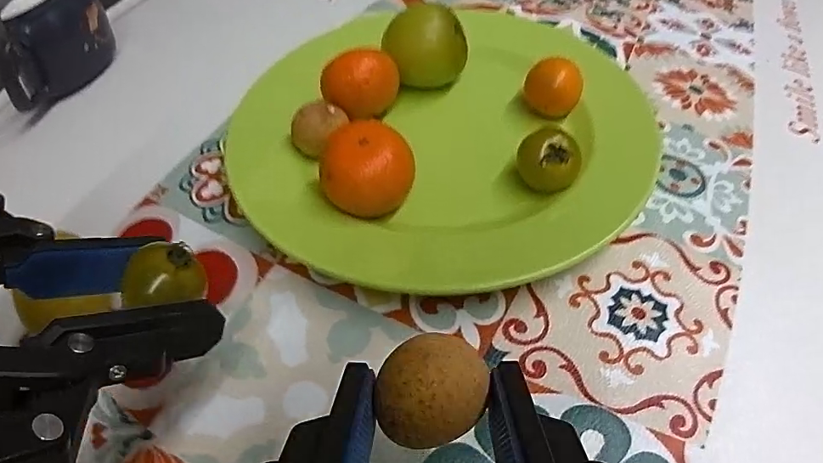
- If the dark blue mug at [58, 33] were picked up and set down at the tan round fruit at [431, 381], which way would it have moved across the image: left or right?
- right
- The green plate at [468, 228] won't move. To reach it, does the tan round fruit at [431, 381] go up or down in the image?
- up
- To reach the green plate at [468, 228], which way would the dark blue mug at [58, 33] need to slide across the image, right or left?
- right
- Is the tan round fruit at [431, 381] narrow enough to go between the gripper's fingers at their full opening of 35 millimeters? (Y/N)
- Y
